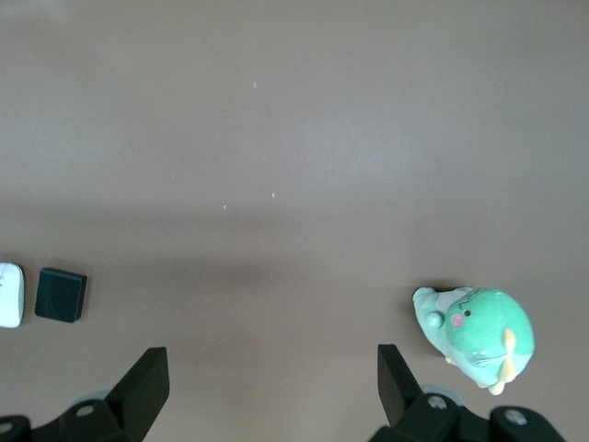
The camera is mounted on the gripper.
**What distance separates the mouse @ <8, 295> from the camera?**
60.5 centimetres.

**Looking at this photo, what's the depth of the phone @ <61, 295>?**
59.8 centimetres.

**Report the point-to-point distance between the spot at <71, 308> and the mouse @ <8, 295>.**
11.2 centimetres.

